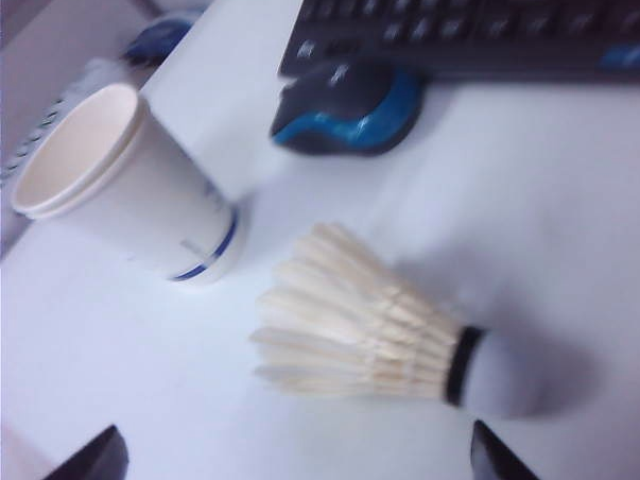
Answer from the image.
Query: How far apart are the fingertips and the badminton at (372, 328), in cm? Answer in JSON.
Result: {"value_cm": 6.0}
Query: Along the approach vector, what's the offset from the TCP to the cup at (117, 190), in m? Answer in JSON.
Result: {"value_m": 0.120}
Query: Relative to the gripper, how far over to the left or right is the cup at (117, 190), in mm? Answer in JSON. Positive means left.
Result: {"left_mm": 89}
